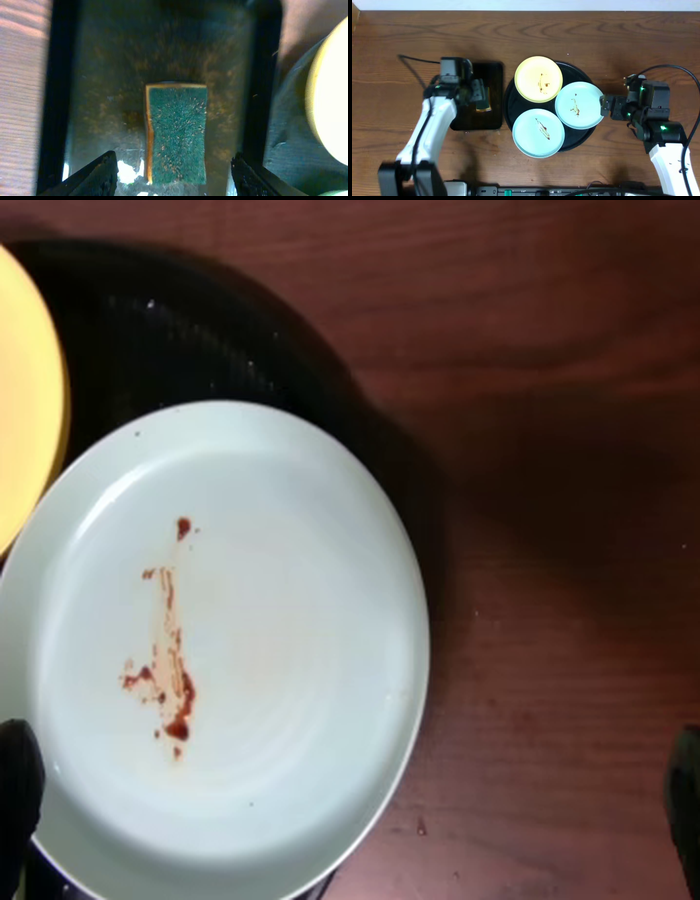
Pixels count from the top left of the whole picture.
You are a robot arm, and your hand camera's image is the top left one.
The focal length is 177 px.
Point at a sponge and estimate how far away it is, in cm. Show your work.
Position in the image: (178, 133)
Opposite edges: (176, 183), (176, 83)
Size in pixels = 183 - 83 = 100 px
Physical size ≈ 8.6 cm
Distance from the camera = focal length × physical size / size in pixels = 177 × 8.6 / 100 = 15.2 cm
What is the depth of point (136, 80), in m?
0.172
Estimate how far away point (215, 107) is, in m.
0.185
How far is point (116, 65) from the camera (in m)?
0.169
